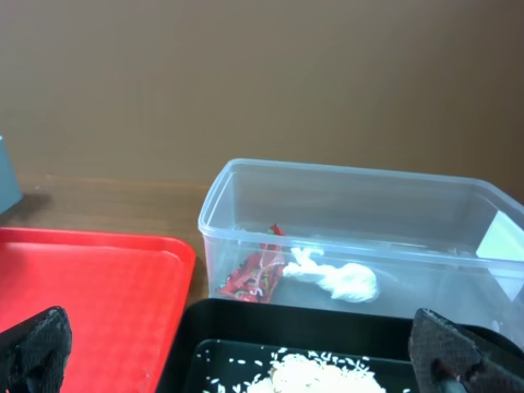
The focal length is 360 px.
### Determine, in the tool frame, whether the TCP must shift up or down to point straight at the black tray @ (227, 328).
Move down.

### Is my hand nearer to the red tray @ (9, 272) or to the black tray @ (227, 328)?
The black tray is nearest.

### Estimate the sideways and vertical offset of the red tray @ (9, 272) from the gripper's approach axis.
Move the gripper 25.9 cm left and 17.0 cm down.

